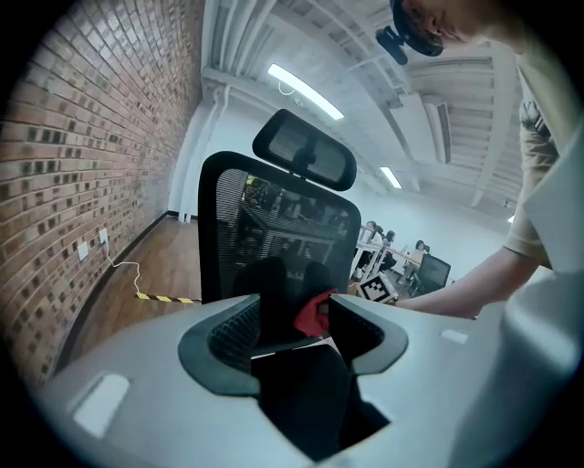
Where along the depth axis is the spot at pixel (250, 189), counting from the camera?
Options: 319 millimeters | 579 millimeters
319 millimeters
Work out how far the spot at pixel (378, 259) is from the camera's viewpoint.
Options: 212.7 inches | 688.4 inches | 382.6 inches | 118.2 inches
118.2 inches
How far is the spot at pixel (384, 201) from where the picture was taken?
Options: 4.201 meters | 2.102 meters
4.201 meters
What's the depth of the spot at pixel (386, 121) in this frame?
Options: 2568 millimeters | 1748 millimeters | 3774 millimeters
1748 millimeters
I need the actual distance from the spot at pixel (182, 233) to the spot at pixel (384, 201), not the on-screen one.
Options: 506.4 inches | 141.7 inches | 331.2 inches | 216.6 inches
216.6 inches
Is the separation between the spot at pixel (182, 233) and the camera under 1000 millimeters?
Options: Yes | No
No
